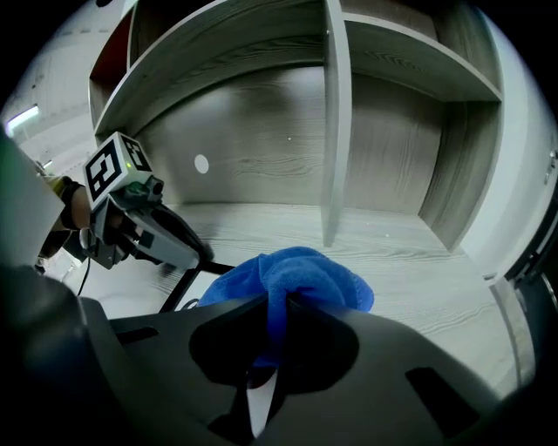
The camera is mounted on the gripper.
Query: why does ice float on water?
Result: ice is less dense than liquid water because its molecules spread out as it freezes.
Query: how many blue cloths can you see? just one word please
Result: one
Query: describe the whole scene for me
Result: a dark gripper is in the foreground with a bunched-up piece of fabric at its fingertips. behind it is a pale wood-grain unit with open compartments, and on the left there's another device with a black and white square marker on it. the corners of the picture are dark, as if shot through a wide lens.
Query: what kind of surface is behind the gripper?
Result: it's a pale wood-grain surface that looks like part of a shelving unit.
Query: Measure the straight-line distance from the spot @ x=202, y=163 to pixel x=373, y=165. Measure in cm. Use a full sentence.
Result: The vector from the spot @ x=202, y=163 to pixel x=373, y=165 has a length of 39.2 cm.
